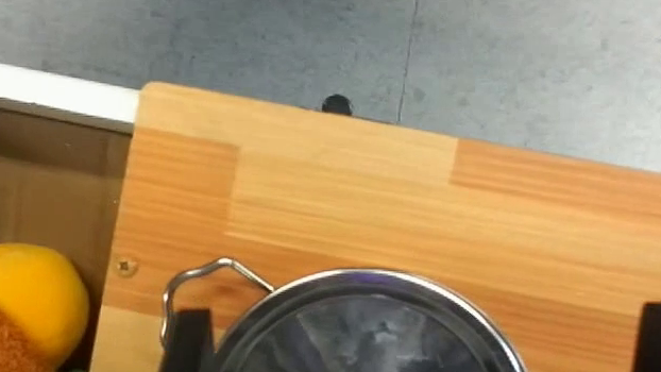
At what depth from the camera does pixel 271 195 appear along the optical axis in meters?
0.266

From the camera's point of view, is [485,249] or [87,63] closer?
[485,249]

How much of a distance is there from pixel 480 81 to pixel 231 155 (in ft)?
2.009

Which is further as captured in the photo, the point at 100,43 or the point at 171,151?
the point at 100,43

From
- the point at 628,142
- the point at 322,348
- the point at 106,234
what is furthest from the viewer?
the point at 628,142

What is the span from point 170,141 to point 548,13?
0.663 m

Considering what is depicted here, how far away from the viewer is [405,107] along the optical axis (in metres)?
0.840

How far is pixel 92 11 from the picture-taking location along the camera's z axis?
0.857 meters

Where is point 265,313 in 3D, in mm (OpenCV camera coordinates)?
(-19, 37, 226)

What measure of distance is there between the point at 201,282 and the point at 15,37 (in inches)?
27.32

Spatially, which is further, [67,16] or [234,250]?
[67,16]

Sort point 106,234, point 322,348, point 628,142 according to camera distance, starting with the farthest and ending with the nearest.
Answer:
point 628,142
point 106,234
point 322,348

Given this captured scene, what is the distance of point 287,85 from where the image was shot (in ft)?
2.772

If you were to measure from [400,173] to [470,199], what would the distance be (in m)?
0.025

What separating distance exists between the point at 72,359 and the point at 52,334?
0.097 feet

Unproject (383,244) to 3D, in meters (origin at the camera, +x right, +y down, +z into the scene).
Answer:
(0.018, 0.020, 0.264)

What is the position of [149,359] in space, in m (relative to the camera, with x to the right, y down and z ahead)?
(-0.063, 0.060, 0.264)

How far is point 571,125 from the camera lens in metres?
0.833

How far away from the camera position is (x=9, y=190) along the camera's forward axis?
35.3 centimetres

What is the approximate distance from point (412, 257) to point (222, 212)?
0.067m

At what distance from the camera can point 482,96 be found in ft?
2.751

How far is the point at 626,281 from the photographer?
261 mm

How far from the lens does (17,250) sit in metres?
0.328
